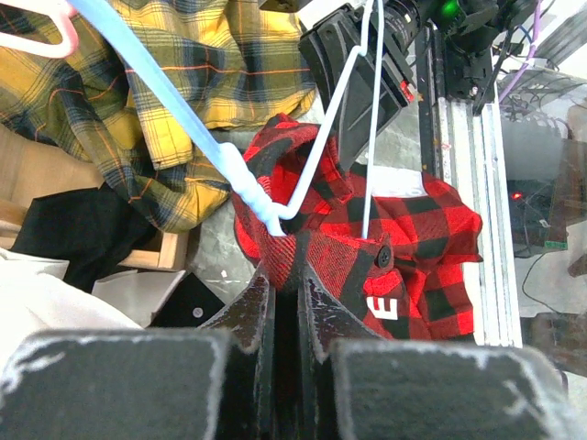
Q1. Which one is closer up, the spot at (384, 120) or the spot at (419, 236)?
A1. The spot at (384, 120)

Q2. Which one is closer up, the spot at (435, 256) or the spot at (494, 274)?
A2. The spot at (435, 256)

Q3. Which one is closer up, the spot at (491, 243) or the spot at (105, 280)?
A3. The spot at (105, 280)

Q4. distance from camera to the spot at (354, 97)?
A4. Around 312 mm

Q5. How much is the distance from the spot at (494, 274) to the spot at (435, 256)?
A5. Around 123 mm

